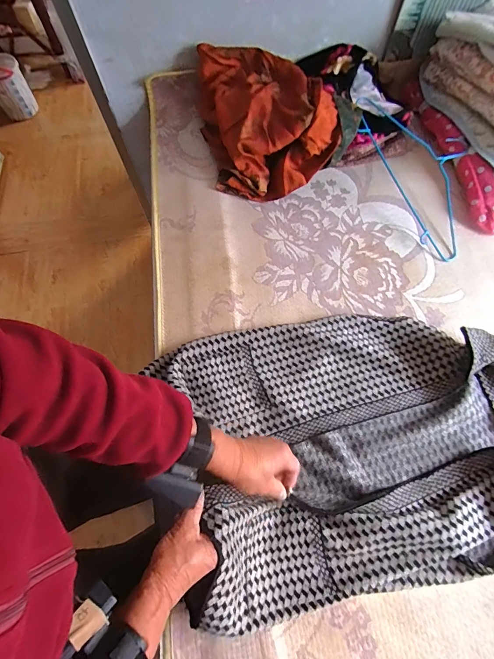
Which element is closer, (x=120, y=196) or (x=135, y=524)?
(x=135, y=524)

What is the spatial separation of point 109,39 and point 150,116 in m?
0.18

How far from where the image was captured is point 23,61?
1.86 meters

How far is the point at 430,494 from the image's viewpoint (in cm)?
53.8

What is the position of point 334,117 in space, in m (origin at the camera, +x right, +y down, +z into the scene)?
(0.191, -0.462, 0.728)

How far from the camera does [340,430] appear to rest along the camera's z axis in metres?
0.59

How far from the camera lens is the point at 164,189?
78.7cm

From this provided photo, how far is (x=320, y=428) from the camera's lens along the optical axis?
572mm

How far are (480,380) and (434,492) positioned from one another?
0.22 metres

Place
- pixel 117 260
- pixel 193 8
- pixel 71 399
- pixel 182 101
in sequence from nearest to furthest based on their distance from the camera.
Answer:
pixel 71 399 → pixel 193 8 → pixel 182 101 → pixel 117 260

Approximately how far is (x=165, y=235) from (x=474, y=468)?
29.10 inches

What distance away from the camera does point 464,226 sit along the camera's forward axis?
2.518 feet

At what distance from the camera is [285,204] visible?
0.79m

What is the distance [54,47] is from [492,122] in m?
2.17

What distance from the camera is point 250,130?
0.72m

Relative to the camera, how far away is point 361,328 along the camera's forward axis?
2.151ft

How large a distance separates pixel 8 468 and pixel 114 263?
4.681ft

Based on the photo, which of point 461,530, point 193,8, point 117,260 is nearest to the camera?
point 461,530

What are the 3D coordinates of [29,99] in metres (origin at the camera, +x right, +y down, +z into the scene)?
(-1.155, -1.218, 1.769)

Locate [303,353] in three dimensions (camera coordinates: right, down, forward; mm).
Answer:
(107, 45, 636)

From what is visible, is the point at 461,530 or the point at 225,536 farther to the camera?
the point at 461,530

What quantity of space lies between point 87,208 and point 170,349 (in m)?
1.40

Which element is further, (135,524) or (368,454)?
(135,524)
